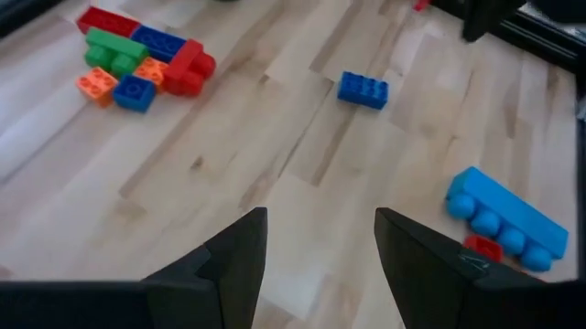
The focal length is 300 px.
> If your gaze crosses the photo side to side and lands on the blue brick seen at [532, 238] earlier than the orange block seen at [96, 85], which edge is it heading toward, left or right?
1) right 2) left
2)
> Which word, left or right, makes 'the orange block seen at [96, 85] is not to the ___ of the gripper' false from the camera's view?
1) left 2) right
1)
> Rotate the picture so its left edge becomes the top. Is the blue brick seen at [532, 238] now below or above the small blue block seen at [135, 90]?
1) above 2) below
2)
